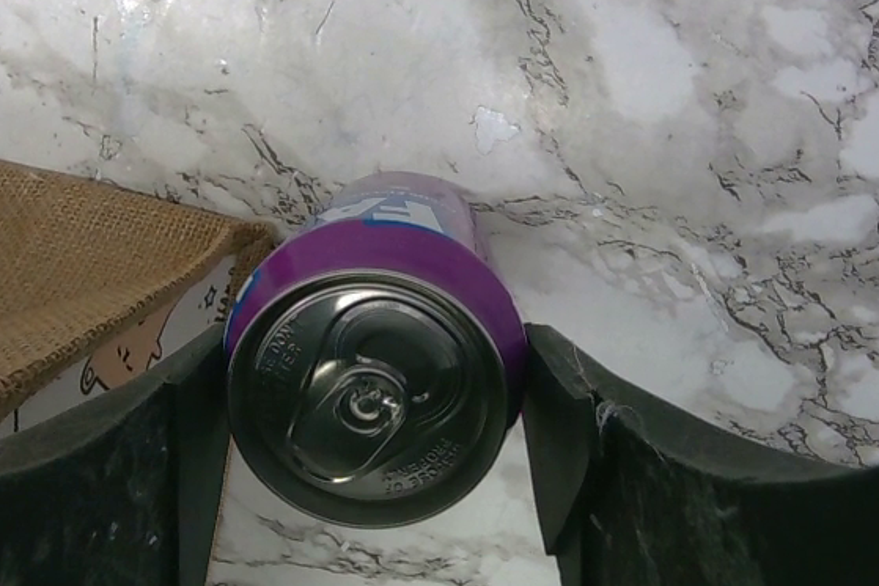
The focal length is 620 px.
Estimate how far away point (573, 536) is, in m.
0.101
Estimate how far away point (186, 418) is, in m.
0.105
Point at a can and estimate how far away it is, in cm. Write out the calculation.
Position in the image: (376, 343)
Endpoints: (230, 422), (509, 296)
Apparent size = √((509 − 230)² + (422 − 296)²) = 306 px
True size ≈ 6.2 cm
Distance from the camera = focal length × true size / apparent size = 620 × 6.2 / 306 = 12.6 cm
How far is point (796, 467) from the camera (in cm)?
6.6
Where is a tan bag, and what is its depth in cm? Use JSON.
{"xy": [30, 264], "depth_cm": 18.9}
